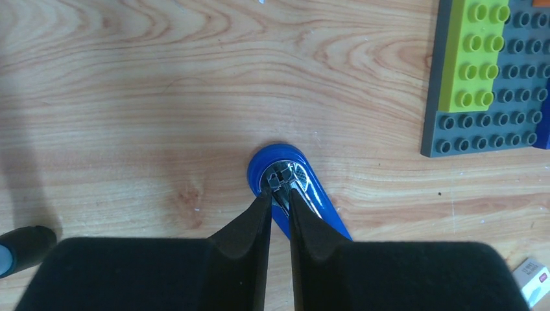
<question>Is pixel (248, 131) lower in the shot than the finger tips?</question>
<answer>No</answer>
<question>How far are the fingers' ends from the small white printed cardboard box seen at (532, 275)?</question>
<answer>About 10.5 inches</answer>
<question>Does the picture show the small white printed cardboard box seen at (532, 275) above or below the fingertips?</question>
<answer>Below</answer>
